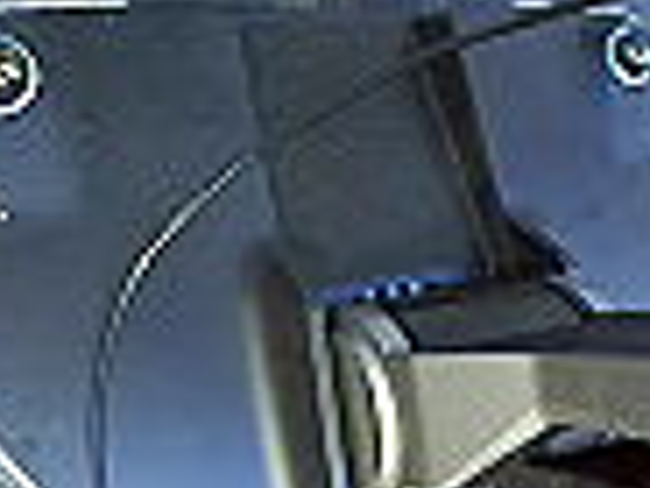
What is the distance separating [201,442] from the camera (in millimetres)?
400

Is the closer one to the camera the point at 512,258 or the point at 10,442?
the point at 10,442

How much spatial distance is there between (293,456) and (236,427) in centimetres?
4.2

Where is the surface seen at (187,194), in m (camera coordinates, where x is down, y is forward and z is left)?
(-0.034, 0.432, 0.095)

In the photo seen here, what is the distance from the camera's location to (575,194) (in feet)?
1.842

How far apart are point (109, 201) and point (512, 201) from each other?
0.319 metres

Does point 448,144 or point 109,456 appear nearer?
point 109,456

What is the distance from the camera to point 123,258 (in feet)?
1.326

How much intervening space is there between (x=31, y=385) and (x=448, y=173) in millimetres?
369

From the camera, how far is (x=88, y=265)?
39.4 cm

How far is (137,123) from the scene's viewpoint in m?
0.431

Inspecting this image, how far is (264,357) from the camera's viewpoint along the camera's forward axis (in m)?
0.422

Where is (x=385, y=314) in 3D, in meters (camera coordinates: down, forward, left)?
(0.044, 0.395, -0.036)

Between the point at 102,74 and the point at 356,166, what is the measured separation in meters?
0.209

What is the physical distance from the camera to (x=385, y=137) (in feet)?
1.780

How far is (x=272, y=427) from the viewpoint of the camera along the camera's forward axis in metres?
0.415

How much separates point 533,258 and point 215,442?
0.288 metres

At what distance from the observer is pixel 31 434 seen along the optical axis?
0.361 meters

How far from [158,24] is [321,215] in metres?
0.184

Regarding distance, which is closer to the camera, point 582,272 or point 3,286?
point 3,286

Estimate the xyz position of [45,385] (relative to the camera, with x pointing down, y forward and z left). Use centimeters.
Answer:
(8.7, 36.9, 17.1)
